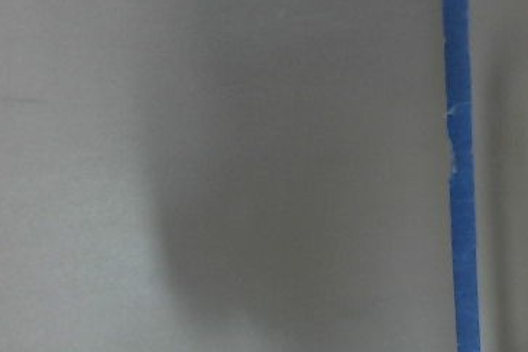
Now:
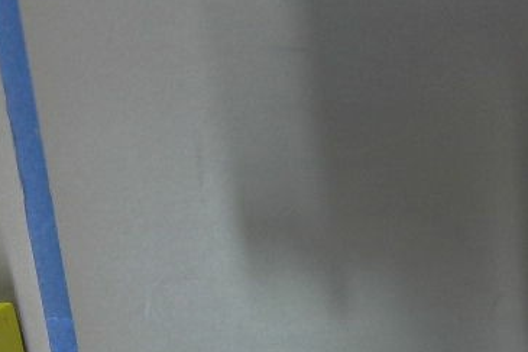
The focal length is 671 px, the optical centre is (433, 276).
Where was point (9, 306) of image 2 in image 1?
out of view
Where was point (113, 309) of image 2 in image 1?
out of view
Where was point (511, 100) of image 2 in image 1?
[297, 156]
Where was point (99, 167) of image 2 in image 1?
out of view
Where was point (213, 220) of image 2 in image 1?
out of view
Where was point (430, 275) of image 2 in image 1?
out of view
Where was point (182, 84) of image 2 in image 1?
out of view
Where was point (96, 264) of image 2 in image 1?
out of view
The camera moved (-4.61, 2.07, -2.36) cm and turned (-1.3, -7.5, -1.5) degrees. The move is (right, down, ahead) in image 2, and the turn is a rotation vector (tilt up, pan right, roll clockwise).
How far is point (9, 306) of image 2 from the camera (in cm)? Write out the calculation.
Match in image 1: out of view, so can't triangulate
Depth ~ 25.2 cm
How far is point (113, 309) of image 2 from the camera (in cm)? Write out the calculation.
Match in image 1: out of view, so can't triangulate
Depth ~ 26.0 cm
